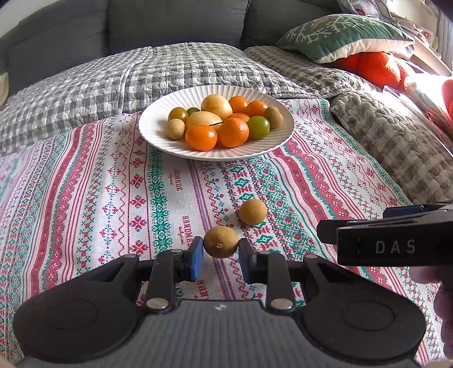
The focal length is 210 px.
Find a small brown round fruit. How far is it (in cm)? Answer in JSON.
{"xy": [221, 241], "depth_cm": 14.5}
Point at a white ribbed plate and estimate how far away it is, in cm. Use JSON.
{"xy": [158, 141], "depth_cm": 23.2}
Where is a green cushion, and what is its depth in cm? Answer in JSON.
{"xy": [345, 37], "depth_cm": 34.8}
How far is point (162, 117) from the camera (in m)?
0.284
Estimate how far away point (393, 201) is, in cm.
21.0
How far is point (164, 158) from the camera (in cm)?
26.2
